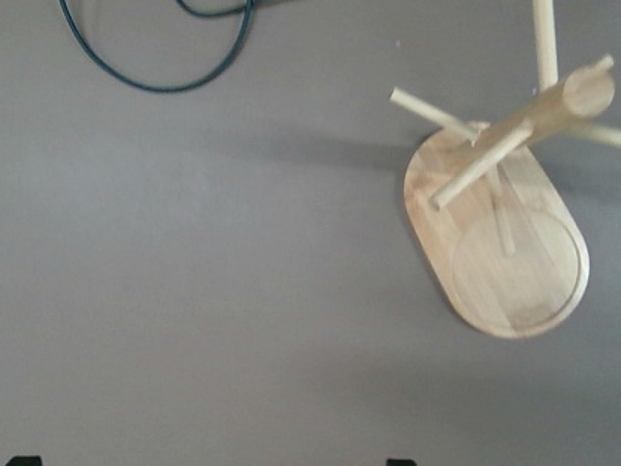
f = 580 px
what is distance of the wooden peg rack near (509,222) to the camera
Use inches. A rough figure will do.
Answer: 23in
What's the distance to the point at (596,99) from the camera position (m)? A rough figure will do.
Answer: 0.31m
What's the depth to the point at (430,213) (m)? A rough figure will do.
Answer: 0.59m
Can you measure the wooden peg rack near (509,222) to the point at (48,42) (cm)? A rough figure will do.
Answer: 51cm
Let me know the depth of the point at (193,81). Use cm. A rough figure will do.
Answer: 60cm
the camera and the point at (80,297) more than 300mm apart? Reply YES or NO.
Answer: YES
